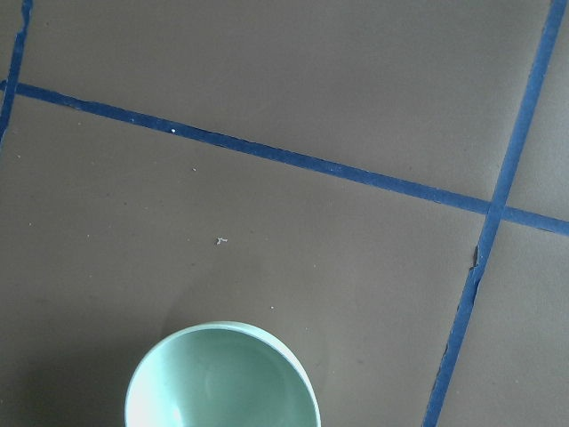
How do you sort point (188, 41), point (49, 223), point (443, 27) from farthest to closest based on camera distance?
point (49, 223) > point (188, 41) > point (443, 27)

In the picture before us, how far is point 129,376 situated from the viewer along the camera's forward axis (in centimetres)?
34.4

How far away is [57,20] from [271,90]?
0.19 metres

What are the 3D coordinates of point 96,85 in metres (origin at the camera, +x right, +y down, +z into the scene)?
(-0.154, -0.103, 0.334)

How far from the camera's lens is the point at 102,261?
1.118ft

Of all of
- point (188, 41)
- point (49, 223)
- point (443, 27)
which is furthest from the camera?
point (49, 223)

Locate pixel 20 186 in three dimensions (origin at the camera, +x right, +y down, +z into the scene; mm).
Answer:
(-225, -22, 347)

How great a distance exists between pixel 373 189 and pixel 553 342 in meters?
0.17

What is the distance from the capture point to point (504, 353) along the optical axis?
30.3cm

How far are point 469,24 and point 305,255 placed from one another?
207 millimetres

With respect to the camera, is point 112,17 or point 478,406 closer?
point 478,406

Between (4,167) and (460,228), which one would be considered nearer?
(460,228)

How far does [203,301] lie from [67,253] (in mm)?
123

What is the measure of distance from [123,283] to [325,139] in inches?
7.96

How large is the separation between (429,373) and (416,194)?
0.14 m

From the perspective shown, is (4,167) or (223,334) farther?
(4,167)

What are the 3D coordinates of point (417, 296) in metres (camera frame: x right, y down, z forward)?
(0.099, 0.063, 0.309)

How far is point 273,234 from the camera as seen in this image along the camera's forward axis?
0.32 metres

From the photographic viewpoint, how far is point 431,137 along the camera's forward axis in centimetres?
30.2

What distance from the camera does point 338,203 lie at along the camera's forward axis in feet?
1.03

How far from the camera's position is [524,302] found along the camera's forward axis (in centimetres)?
29.9

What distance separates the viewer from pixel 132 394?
28.7 centimetres

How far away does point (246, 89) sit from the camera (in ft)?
1.04
